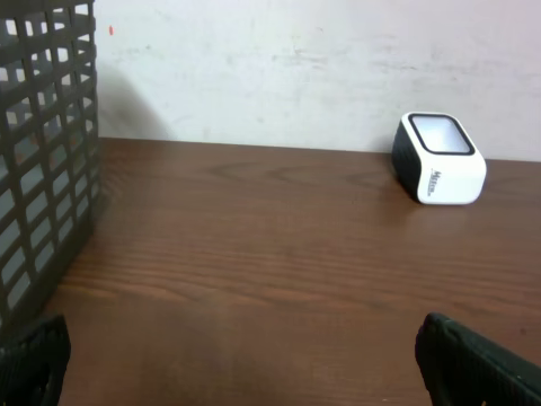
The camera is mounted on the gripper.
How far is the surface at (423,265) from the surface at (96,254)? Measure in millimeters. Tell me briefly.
337 mm or so.
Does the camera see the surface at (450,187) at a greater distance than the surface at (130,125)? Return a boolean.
False
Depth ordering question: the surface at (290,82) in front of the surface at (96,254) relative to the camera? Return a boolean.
False
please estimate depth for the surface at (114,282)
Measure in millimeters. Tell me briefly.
Approximately 328 mm.
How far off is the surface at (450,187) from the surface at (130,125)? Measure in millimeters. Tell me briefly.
About 491 mm apart.
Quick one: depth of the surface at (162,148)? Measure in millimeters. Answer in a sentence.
It's roughly 582 mm from the lens.
